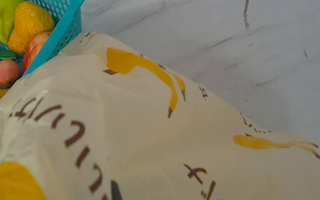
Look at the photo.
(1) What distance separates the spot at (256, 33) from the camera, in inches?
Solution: 15.3 in
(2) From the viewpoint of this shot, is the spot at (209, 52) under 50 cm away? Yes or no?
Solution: yes
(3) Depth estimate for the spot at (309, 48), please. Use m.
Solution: 0.378 m
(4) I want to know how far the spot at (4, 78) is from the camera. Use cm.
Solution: 34.9 cm
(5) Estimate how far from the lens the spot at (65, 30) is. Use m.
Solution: 0.285 m
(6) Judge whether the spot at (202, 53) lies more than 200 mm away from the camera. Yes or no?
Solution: yes
